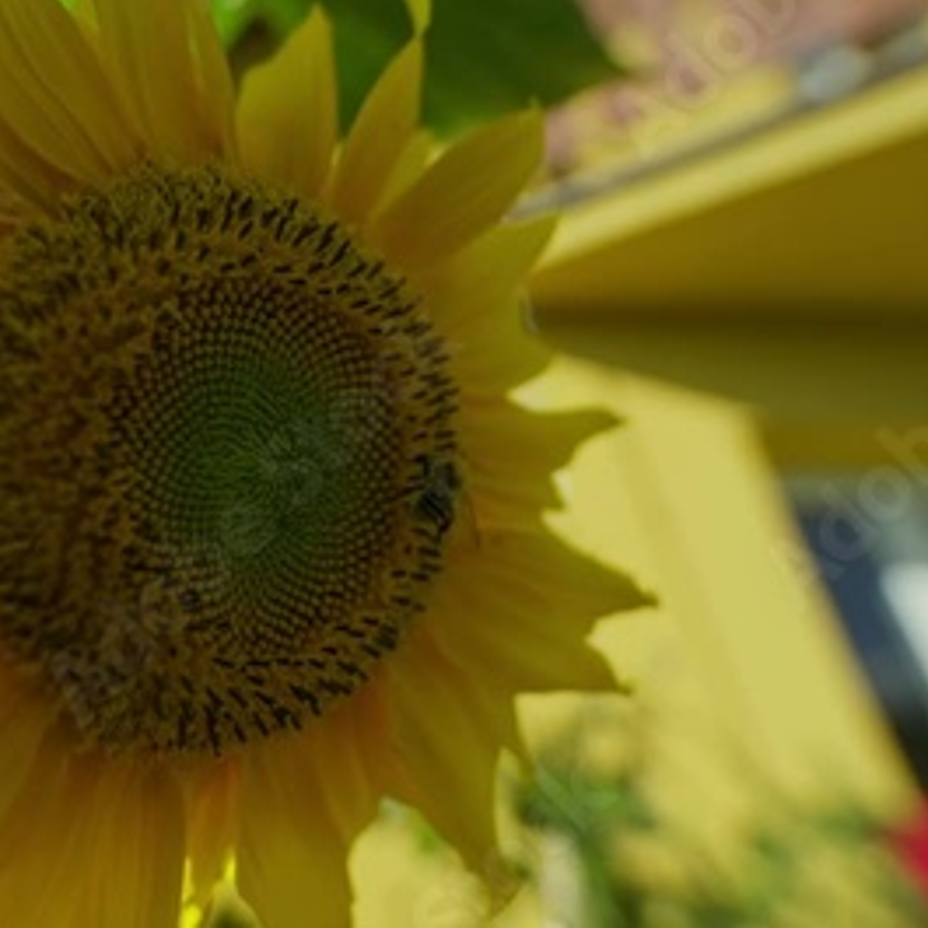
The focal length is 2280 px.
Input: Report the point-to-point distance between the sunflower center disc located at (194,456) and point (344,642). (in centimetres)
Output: 4.9cm
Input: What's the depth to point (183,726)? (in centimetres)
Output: 44.7cm
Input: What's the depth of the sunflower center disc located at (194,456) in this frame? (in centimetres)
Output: 44.8cm
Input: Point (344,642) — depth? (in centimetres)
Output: 45.9cm
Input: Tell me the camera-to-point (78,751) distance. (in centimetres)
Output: 44.7cm
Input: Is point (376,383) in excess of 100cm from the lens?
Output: nope
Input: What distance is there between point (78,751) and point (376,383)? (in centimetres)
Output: 9.8cm
